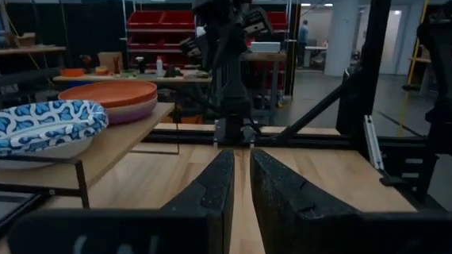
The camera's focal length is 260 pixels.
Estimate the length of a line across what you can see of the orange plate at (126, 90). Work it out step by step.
Real span ≈ 18.8 cm
Opposite edges: (59, 97), (156, 91)
Span in pixels = √((156 - 59)² + (97 - 91)²) = 97 px
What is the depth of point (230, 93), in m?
0.739
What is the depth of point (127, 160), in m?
0.678
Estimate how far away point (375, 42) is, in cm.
64.8
